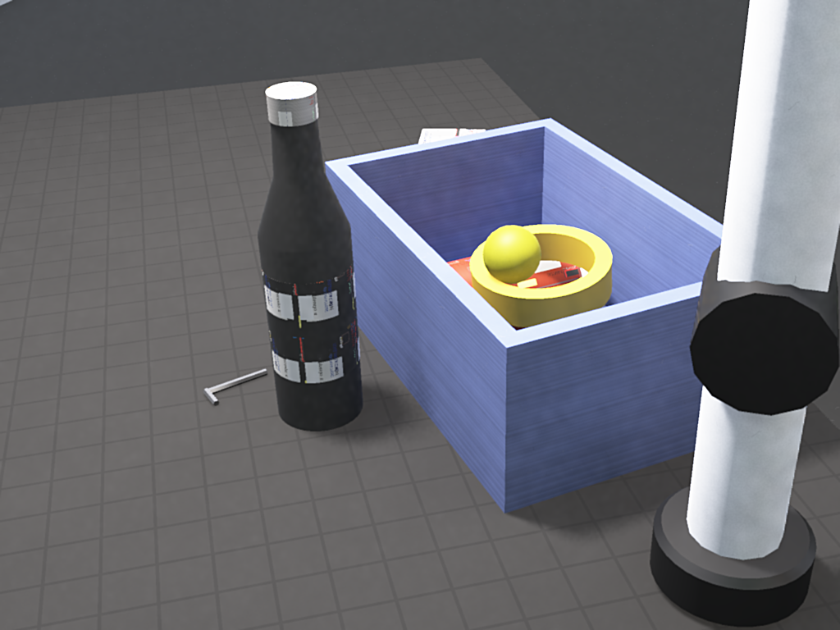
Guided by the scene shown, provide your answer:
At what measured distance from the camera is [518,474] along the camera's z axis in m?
0.654

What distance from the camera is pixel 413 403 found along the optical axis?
76.8 cm

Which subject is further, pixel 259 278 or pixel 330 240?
pixel 259 278

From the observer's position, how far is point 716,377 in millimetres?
513

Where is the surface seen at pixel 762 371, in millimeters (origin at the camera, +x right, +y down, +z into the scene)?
(159, 26, 504)

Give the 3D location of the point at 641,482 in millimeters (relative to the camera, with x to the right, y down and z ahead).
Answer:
(139, 106, 686)

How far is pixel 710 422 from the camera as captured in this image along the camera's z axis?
0.550 metres

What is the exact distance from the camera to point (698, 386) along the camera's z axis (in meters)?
0.684

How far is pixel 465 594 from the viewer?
0.608 meters

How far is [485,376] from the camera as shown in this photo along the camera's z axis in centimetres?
64.2

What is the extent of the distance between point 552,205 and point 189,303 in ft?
1.030

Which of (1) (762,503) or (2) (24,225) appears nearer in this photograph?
(1) (762,503)

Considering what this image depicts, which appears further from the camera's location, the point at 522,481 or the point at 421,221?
the point at 421,221

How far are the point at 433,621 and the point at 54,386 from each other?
0.365 metres

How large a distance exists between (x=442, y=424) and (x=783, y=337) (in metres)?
0.289

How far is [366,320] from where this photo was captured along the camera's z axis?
83.8 cm

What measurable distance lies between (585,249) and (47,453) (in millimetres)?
396
